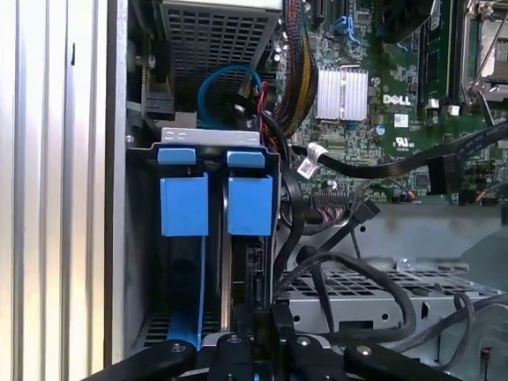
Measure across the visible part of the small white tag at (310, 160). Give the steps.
True size ≈ 2.2 cm
Endpoints: (301, 176), (319, 145)
Size in the image = √((319 − 301)² + (176 − 145)²) = 36 px
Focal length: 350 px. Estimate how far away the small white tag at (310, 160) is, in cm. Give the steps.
Depth = focal length × true size ÷ size in the image = 350 × 2.2 ÷ 36 = 21.4 cm
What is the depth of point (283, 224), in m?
0.309
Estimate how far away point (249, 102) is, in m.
0.219
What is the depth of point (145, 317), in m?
0.241
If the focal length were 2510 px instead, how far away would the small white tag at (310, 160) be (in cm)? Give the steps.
Depth = focal length × true size ÷ size in the image = 2510 × 2.2 ÷ 36 = 153.4 cm
